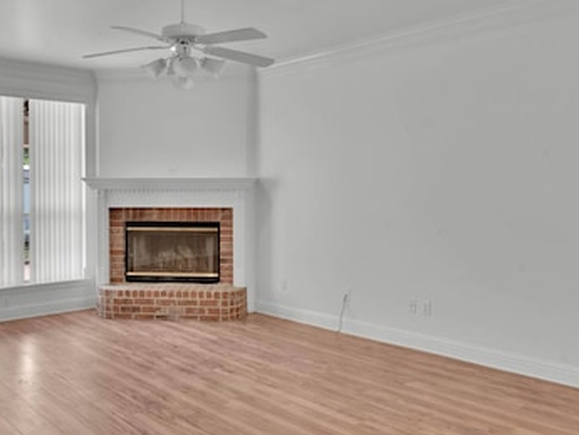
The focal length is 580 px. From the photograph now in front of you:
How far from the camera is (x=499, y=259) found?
15.9 feet

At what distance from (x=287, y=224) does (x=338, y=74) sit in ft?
5.37

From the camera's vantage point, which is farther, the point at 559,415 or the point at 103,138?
the point at 103,138

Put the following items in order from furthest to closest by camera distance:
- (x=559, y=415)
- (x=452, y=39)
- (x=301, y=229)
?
(x=301, y=229)
(x=452, y=39)
(x=559, y=415)

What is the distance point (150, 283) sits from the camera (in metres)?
6.48

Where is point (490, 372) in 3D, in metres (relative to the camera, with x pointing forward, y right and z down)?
(4.77, 1.48, 1.16)

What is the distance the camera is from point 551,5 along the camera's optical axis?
4.45 meters

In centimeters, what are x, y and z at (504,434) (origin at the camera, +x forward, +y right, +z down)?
(356, 117, 121)

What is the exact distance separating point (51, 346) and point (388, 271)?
3105mm

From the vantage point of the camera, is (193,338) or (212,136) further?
(212,136)

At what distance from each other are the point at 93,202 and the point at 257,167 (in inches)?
77.0

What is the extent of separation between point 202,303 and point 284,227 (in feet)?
3.94

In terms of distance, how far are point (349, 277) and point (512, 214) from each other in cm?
164

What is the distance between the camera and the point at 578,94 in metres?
4.42

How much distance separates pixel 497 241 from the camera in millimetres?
4847

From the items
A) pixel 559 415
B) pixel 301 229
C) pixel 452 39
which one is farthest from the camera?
pixel 301 229

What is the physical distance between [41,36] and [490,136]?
12.6 ft

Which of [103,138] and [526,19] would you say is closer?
[526,19]

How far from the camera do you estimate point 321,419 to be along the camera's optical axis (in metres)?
3.61

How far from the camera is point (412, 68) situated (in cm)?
529

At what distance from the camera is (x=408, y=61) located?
5.31 metres

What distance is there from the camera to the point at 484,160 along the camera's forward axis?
4.90 m

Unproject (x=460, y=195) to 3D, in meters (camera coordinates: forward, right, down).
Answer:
(5.04, 1.36, -0.19)
